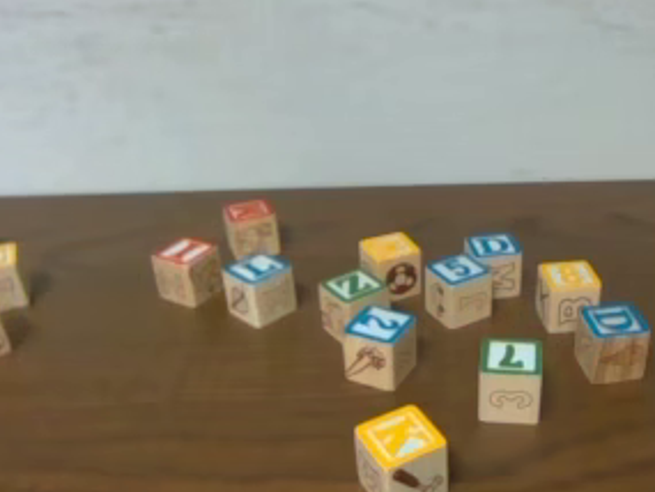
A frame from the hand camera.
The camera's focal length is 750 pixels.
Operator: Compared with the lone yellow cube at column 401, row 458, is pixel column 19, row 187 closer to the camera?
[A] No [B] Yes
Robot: A
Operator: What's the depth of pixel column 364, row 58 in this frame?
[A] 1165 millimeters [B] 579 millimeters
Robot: B
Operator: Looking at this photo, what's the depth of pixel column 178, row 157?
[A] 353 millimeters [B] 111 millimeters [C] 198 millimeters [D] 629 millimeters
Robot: D
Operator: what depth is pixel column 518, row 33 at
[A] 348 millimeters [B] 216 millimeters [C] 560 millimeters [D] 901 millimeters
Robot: C
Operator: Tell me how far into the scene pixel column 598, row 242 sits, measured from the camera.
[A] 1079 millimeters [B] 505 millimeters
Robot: B
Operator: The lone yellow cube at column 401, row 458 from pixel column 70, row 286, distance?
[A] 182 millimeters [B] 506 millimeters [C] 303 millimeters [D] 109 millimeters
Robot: C
